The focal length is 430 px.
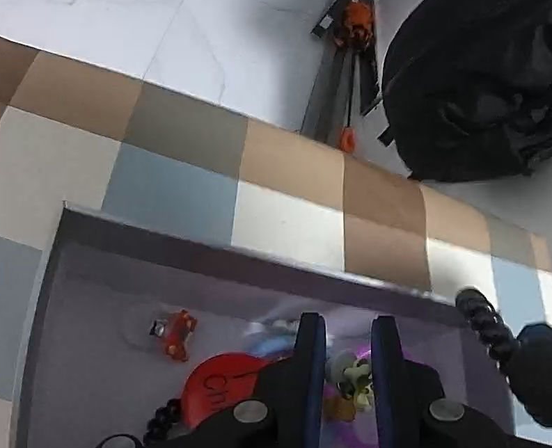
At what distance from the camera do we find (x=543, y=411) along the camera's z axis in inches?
3.35

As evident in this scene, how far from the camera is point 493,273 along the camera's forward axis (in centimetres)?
27.9

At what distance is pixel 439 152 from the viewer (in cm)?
47.4

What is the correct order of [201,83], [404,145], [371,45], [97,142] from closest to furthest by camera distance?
[97,142], [404,145], [201,83], [371,45]

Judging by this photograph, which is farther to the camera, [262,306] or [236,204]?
[236,204]

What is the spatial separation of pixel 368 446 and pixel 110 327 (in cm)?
12.3

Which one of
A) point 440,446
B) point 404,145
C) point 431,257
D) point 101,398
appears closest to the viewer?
point 440,446

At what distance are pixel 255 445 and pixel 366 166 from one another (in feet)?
0.71

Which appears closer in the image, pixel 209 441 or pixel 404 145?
pixel 209 441

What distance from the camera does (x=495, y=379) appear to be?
0.16 metres

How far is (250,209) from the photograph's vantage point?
0.710ft

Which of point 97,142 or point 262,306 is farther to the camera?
point 97,142

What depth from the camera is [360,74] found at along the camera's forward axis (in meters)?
0.99

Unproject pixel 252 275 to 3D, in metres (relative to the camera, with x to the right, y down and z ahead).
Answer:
(-0.008, 0.018, 0.145)

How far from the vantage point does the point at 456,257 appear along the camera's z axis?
268 millimetres

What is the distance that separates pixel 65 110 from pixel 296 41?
2.950 ft

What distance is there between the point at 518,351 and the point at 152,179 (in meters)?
0.17

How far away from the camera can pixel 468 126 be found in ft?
1.41

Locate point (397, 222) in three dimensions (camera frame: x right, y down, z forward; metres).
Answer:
(0.075, -0.001, 0.258)

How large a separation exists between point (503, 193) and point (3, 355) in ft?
1.86

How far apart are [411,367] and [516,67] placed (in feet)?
1.27

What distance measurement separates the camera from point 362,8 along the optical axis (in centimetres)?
103.4

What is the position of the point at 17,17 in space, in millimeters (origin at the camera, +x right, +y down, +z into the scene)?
(-529, -397, 663)
